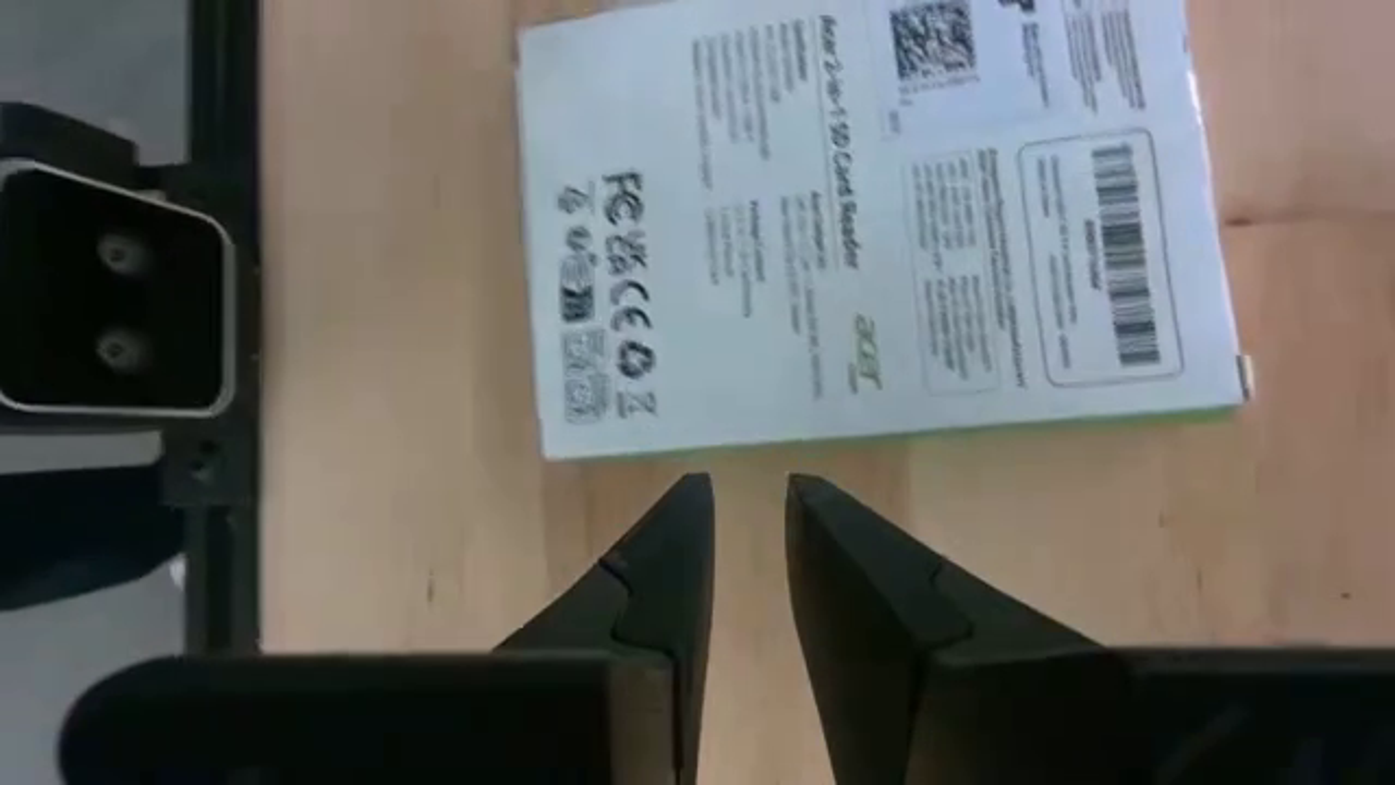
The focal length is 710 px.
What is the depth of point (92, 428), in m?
0.12
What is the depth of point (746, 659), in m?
0.13
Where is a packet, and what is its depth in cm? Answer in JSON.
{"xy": [875, 219], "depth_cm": 11.6}
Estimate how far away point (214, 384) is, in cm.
14.2
